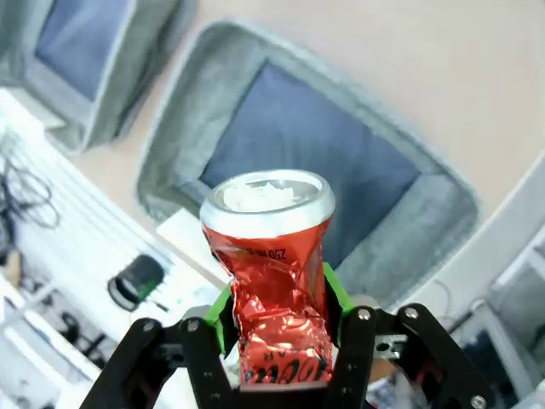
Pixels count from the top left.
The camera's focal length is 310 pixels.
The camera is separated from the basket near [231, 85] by 12.1 inches.
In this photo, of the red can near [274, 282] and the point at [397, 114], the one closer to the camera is the red can near [274, 282].
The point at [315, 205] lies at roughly 4.3 inches from the camera.
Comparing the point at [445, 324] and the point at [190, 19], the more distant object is the point at [445, 324].
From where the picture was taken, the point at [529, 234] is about 43.3 inches away.
